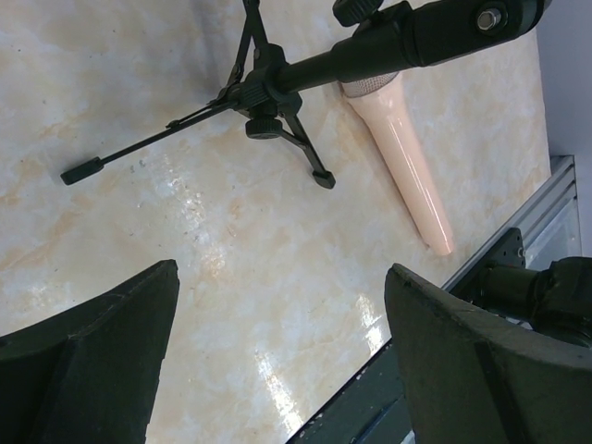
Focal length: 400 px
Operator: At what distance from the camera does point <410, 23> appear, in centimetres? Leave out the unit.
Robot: 14.1
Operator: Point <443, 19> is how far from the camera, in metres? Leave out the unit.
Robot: 0.132
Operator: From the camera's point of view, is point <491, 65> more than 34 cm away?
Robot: Yes
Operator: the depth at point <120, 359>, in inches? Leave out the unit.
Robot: 3.8
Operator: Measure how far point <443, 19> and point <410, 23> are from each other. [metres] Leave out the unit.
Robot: 0.013
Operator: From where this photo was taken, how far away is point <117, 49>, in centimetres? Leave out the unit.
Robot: 23.0
